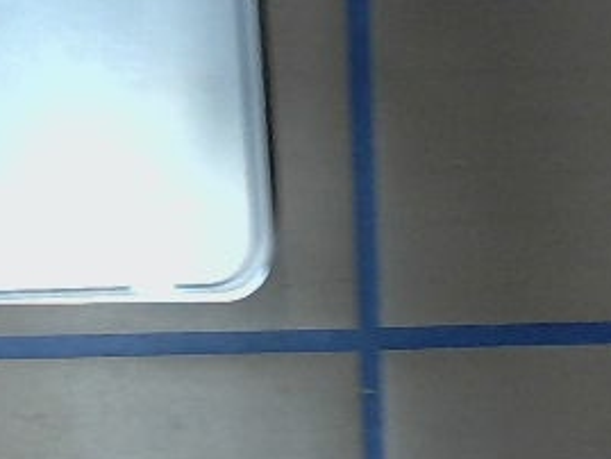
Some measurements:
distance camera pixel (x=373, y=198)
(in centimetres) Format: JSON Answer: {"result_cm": 44.8}
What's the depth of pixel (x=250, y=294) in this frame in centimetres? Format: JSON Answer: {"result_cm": 45.4}
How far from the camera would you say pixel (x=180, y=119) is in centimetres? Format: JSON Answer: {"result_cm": 40.8}
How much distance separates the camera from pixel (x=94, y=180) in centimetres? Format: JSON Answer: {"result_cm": 41.0}
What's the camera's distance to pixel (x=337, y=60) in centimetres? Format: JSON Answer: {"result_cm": 43.6}
